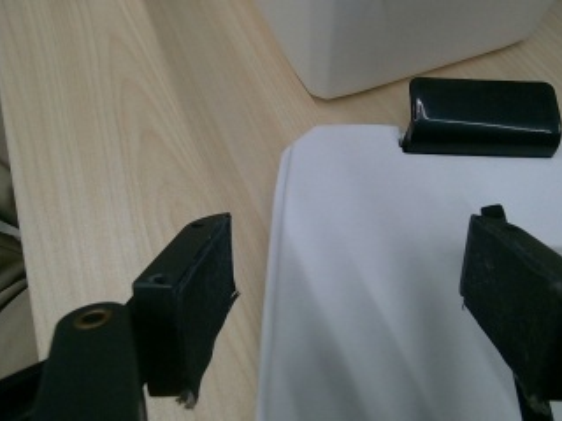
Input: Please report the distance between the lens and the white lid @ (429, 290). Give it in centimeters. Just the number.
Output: 14.3
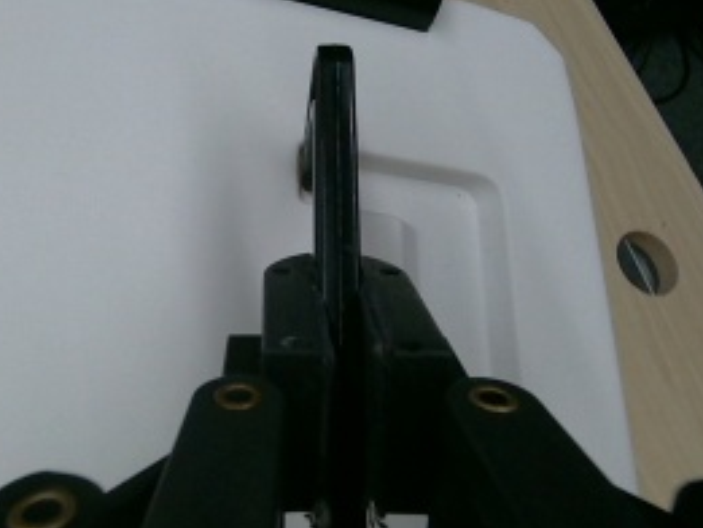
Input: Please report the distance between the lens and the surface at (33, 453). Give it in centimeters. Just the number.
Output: 8.9
